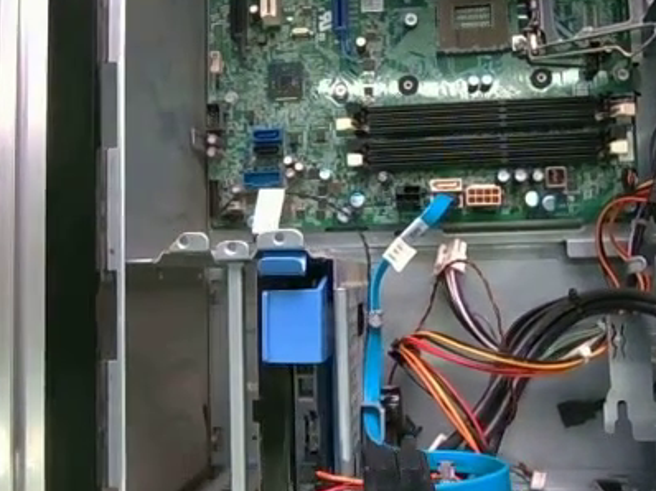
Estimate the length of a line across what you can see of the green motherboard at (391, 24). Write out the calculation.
Actual size ≈ 23.6 cm
Edge pixels: (210, 24), (625, 24)
Apparent size = 625 - 210 = 415 px
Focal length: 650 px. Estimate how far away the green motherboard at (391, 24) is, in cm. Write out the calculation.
Distance from the camera = focal length · actual size / apparent size = 650 · 23.6 / 415 = 37.0 cm
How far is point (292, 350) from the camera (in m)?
0.231
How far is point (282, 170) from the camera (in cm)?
37.9
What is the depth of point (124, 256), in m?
0.232
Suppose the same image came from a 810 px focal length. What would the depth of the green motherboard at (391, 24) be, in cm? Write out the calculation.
Distance from the camera = focal length · actual size / apparent size = 810 · 23.6 / 415 = 46.1 cm
